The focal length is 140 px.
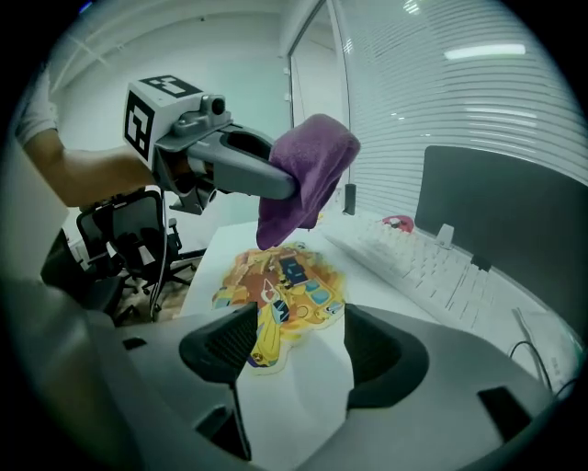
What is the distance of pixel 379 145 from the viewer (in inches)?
17.69

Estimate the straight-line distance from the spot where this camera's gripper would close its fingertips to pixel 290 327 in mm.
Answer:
63

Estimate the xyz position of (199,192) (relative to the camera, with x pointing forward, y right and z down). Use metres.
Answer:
(0.142, -0.115, -0.051)

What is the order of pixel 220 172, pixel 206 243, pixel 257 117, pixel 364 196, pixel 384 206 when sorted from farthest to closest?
pixel 206 243
pixel 257 117
pixel 364 196
pixel 384 206
pixel 220 172

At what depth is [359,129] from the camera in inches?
20.04

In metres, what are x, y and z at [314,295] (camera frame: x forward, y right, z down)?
(0.185, 0.026, 0.084)

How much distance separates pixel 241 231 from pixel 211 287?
0.241 meters

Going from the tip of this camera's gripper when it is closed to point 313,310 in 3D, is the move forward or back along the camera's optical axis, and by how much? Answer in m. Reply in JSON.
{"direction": "forward", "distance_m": 0.056}

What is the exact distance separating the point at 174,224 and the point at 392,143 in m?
1.704

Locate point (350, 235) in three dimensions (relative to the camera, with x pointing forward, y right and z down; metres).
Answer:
(0.285, 0.116, 0.000)

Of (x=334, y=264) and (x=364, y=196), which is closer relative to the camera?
(x=334, y=264)

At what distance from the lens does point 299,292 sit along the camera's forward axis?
0.190 m

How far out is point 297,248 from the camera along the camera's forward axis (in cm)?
30.5

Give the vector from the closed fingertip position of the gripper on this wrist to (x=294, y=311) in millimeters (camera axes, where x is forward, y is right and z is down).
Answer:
(56, 5, 42)

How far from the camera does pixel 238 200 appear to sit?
4.836 feet

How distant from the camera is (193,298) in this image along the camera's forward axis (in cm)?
17.8

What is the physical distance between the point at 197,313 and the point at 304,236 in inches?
11.06

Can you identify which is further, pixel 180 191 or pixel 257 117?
pixel 257 117

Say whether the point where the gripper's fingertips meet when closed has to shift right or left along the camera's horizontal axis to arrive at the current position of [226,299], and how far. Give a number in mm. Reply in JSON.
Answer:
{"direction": "left", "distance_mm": 94}

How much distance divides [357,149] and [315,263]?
0.200 meters

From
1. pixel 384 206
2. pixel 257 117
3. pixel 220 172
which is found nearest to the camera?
pixel 220 172

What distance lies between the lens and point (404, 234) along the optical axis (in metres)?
0.249

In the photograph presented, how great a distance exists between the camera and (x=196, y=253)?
159.1 centimetres

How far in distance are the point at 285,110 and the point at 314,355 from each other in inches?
70.76

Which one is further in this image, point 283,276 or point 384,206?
point 384,206

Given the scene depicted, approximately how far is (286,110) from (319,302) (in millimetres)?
1739

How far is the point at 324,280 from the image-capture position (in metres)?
0.212
